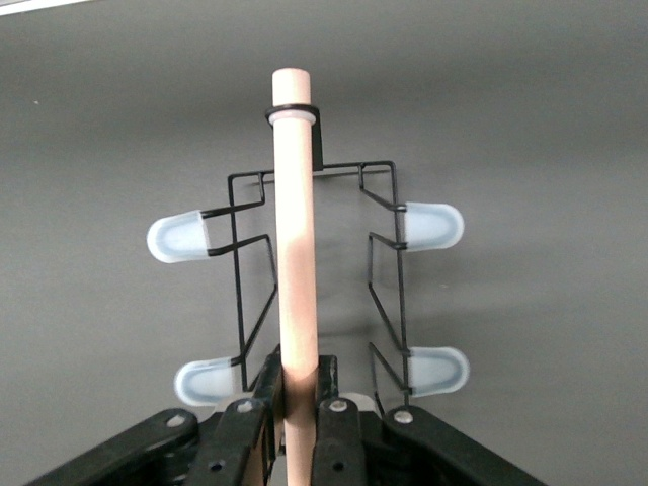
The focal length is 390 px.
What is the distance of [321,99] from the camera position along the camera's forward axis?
1.108 feet

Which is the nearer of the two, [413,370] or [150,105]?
[413,370]

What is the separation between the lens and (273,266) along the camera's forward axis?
34.5 centimetres

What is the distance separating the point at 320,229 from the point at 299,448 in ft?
0.699

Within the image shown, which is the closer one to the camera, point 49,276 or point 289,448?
point 289,448

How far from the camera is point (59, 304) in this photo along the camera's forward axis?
35.8 centimetres

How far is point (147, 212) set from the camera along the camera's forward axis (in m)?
0.350

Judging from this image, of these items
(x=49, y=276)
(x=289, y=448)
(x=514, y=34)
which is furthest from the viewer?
(x=49, y=276)

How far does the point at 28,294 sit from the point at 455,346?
390mm

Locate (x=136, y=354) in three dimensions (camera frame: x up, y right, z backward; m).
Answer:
(-0.098, -0.175, -0.357)

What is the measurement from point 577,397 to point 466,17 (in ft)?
1.116

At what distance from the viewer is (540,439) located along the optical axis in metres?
0.342

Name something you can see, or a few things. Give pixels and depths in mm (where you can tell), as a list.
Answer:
- wire rack [390,254]
- rod [295,233]: 136 mm

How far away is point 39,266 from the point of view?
1.173 feet

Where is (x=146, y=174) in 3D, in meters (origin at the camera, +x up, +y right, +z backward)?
(0.065, -0.161, -0.348)

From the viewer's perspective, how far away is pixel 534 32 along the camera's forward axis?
32.6 cm

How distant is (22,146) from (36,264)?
0.355 feet

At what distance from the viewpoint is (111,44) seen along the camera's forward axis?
0.344 meters
